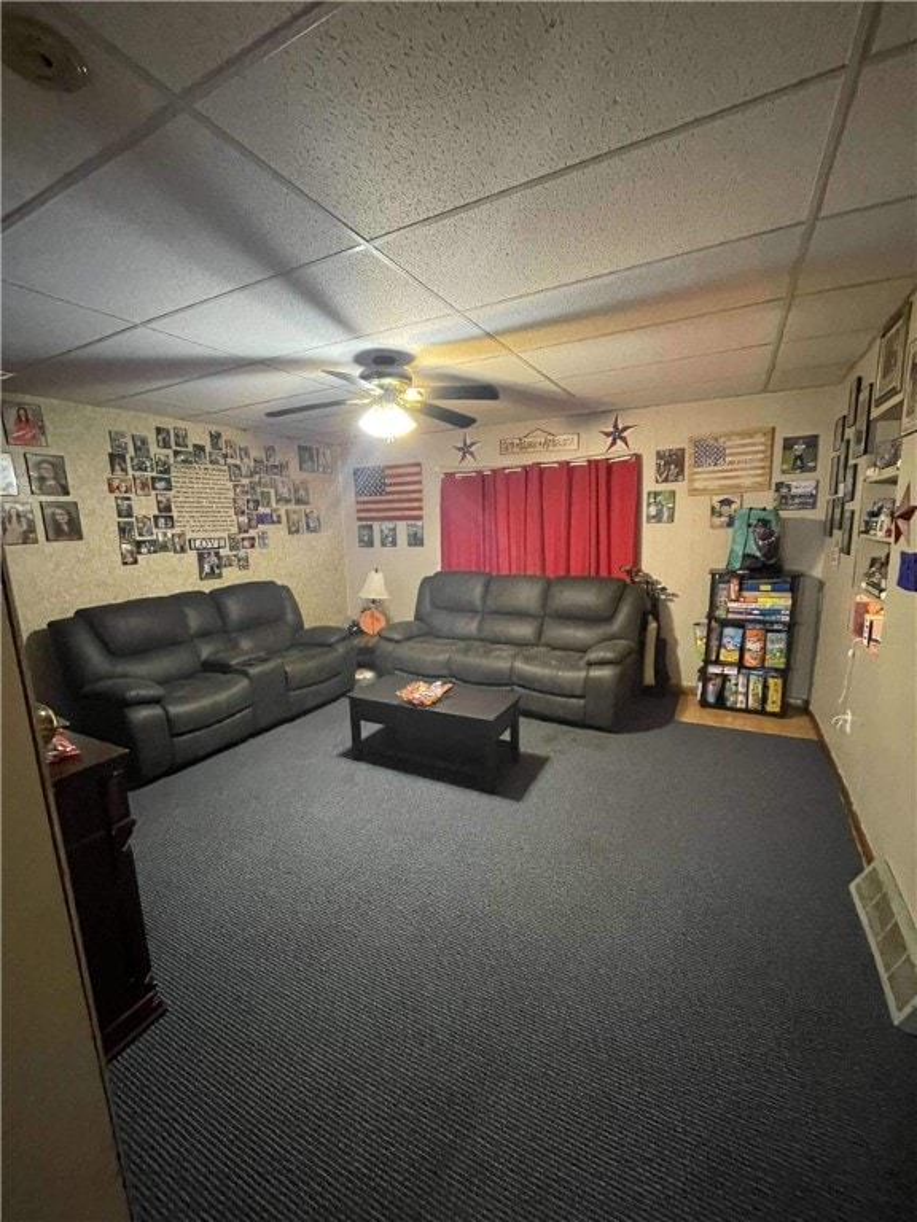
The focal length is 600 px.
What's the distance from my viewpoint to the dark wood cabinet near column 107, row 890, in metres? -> 1.566 m
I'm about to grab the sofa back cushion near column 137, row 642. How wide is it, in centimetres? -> 56.8 cm
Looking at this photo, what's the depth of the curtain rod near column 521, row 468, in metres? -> 3.898 m
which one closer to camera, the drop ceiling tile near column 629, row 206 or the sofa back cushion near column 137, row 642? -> the drop ceiling tile
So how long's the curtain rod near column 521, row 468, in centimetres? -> 139.7 cm
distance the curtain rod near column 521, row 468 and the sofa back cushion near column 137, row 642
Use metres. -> 2.479 m
